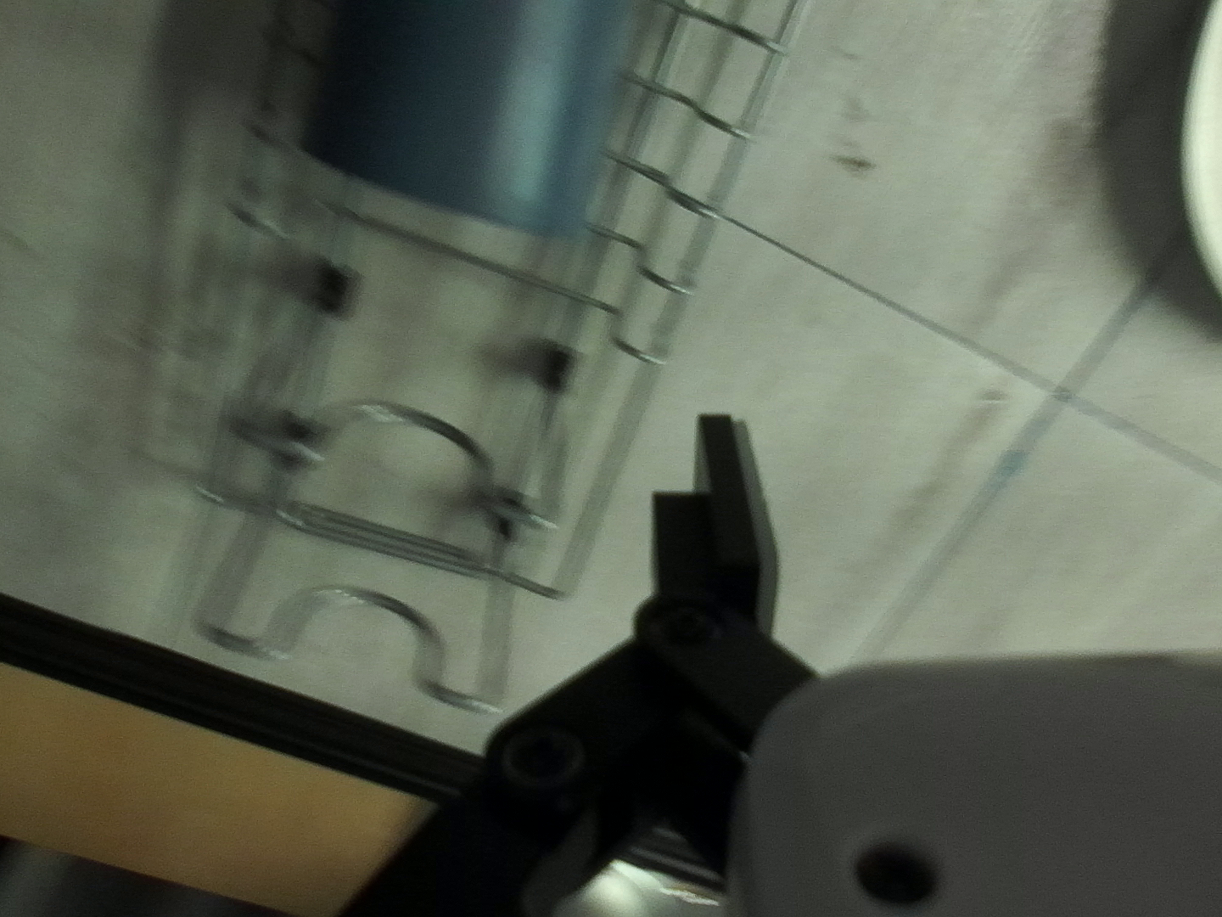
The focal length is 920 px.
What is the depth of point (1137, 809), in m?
0.068
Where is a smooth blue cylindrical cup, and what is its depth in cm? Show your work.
Pixel: (467, 90)
Edges: (327, 65), (609, 122)
Size in pixels = sqrt((609 - 327)**2 + (122 - 65)**2) = 288 px
Actual size ~ 8.0 cm
Depth = focal length * actual size / size in pixels = 920 * 8.0 / 288 = 25.6 cm
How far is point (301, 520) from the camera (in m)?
0.401
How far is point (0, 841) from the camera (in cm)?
49.9
